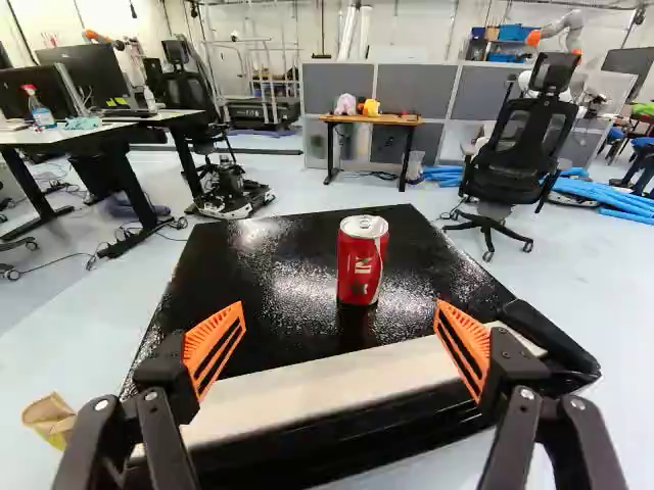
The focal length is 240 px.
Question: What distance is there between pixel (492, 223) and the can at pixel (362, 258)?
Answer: 6.5 ft.

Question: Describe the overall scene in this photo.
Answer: A gripper with two orange, slatted fingers faces a glossy black surface where a red can stands upright. Behind it is a bright workshop or lab with a pale floor, desks with monitors, office chairs and grey partition panels. Robot arms with orange parts can be seen in the background.

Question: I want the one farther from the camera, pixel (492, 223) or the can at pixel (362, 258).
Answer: Pixel (492, 223).

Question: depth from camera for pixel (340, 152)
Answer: 10.3 ft.

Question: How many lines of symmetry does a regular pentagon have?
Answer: A regular pentagon has five lines of symmetry.

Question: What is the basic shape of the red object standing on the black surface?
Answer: A cylinder

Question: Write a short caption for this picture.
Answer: Gripper facing a red drink can

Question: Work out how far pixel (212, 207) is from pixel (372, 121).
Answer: 5.5 ft.

